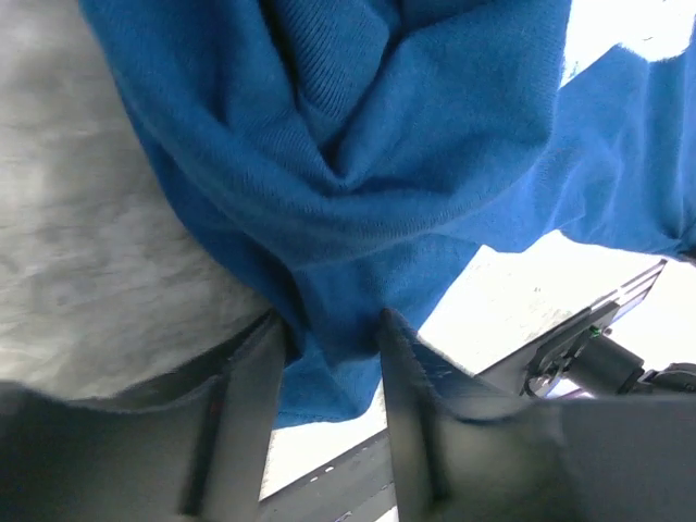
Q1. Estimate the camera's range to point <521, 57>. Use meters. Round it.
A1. The depth is 0.11 meters.

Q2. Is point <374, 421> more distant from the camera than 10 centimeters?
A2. Yes

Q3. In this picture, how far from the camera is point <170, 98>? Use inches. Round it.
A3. Point <170, 98> sits about 3 inches away.

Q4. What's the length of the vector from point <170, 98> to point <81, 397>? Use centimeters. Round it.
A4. The distance is about 9 centimeters.

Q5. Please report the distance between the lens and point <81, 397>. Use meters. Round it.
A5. 0.12 meters from the camera.

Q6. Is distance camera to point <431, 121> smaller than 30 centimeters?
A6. Yes

